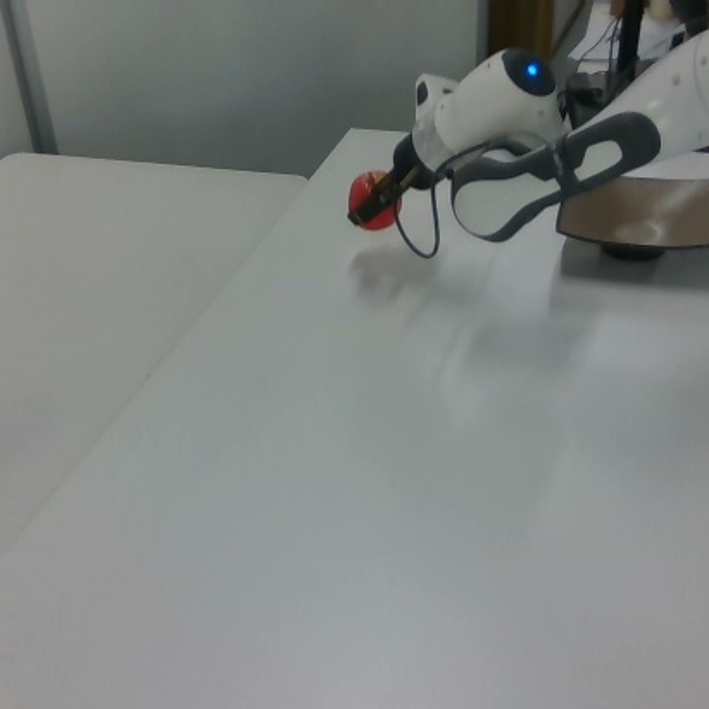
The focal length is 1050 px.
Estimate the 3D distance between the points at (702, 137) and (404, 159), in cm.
40.2
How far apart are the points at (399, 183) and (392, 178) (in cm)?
1.2
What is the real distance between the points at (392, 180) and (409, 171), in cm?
3.4
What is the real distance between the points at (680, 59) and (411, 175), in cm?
39.4
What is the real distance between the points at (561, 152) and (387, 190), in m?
0.313
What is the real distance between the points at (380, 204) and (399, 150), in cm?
7.2
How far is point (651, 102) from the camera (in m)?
1.063
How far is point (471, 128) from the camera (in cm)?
125.0
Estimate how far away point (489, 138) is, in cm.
125.8
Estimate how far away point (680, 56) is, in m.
1.051
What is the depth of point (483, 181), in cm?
118.9
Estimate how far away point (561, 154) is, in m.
1.122
